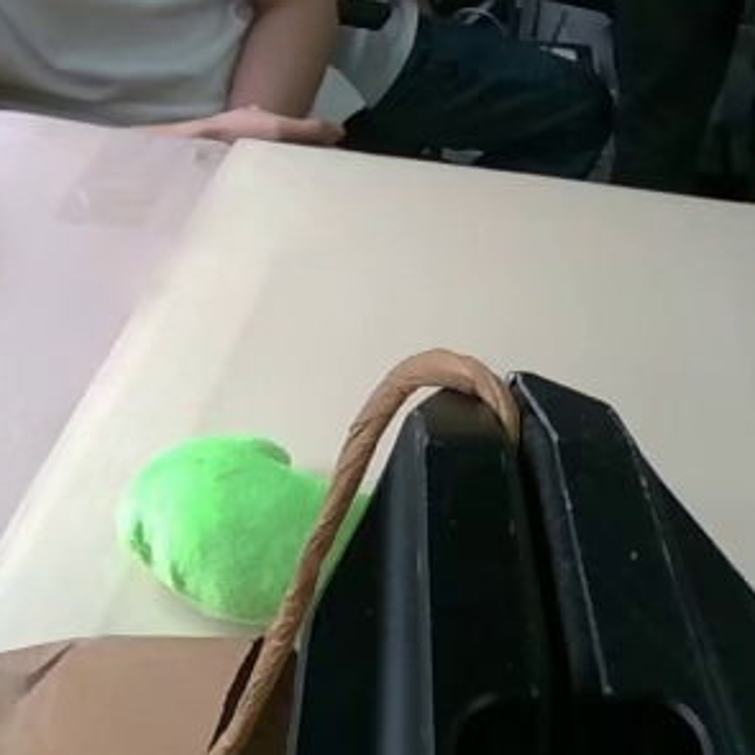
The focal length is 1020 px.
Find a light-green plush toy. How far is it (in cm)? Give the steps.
Position in the image: (221, 510)
Endpoints: (183, 595), (252, 439)
Size in pixels = sqrt((252 - 183)**2 + (595 - 439)**2) = 171 px
Real size ~ 6.7 cm
Distance = focal length * real size / size in pixels = 1020 * 6.7 / 171 = 40.0 cm
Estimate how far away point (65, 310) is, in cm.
52.7
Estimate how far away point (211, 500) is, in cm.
36.9
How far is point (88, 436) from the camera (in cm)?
46.0
